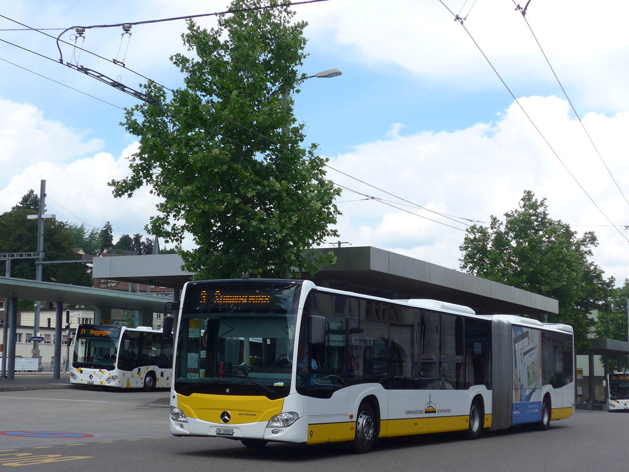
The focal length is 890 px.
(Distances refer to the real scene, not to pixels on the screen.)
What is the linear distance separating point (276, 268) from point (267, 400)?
11.8 metres

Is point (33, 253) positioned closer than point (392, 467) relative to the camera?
No

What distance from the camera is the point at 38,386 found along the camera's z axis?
3776 cm

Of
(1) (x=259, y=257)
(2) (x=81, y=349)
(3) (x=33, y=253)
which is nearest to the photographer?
(1) (x=259, y=257)

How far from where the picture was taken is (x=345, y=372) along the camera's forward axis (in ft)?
46.0

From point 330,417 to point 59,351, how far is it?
3640cm

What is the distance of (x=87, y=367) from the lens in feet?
130

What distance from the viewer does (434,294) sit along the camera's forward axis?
1452 inches

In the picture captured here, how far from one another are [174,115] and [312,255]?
545cm

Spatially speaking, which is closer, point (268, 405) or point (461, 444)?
point (268, 405)

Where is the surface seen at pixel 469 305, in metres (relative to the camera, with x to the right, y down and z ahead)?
(7.48, 3.33, 43.09)

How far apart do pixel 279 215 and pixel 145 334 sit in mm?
19016

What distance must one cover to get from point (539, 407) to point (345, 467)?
40.5ft

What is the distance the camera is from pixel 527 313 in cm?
4821

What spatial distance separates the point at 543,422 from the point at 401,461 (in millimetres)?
11451

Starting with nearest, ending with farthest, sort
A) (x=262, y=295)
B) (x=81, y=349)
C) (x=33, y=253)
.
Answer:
(x=262, y=295) → (x=81, y=349) → (x=33, y=253)

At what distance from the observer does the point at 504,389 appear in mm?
20881

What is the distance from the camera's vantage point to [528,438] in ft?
65.3

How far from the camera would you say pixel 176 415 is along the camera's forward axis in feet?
44.5

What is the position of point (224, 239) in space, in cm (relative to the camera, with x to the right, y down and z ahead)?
(-250, 11, 2472)

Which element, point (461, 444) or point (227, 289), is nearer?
point (227, 289)

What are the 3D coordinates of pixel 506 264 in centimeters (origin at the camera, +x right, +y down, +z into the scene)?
(1123, 166, 5234)

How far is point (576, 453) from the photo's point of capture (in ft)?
50.9
